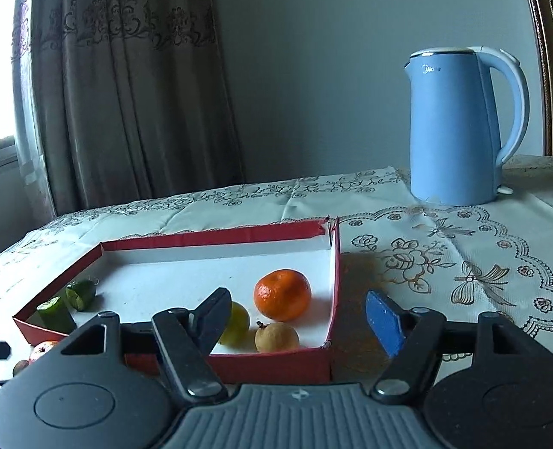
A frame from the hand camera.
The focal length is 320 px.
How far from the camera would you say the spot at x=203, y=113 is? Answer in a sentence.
It's about 125.9 cm away.
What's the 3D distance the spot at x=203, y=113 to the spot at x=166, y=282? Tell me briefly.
Around 108.0 cm.
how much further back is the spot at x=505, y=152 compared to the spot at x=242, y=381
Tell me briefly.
17.1 cm behind.
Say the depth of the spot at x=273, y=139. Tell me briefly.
Estimated at 128.9 cm.
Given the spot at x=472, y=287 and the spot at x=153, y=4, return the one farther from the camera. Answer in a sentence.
The spot at x=153, y=4 is more distant.
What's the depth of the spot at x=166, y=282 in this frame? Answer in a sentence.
The camera is 33.3 cm from the spot at x=166, y=282.
